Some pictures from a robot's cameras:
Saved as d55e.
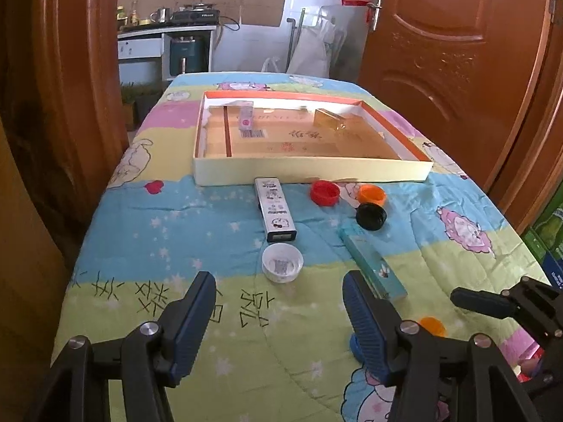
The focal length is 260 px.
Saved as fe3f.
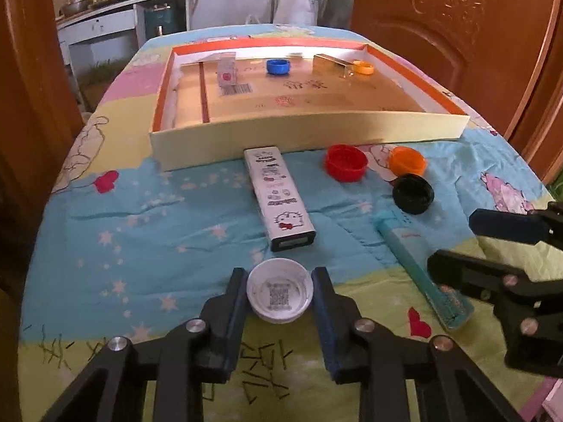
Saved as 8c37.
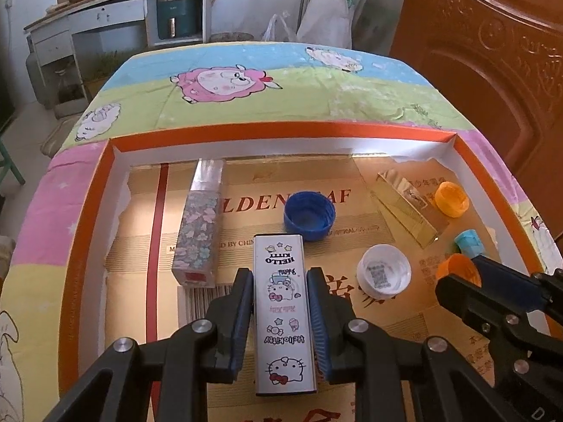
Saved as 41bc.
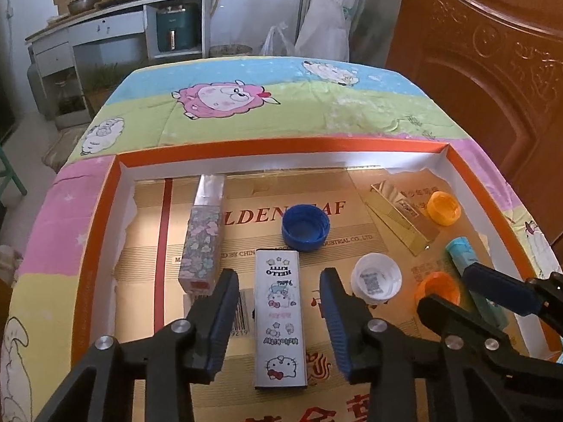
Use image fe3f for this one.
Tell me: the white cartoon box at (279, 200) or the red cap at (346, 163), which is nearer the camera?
white cartoon box
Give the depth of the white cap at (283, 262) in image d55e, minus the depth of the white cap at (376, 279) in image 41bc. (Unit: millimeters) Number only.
56
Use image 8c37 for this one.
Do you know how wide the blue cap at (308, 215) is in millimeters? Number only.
31
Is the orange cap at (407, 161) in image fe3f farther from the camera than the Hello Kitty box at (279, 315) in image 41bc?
yep
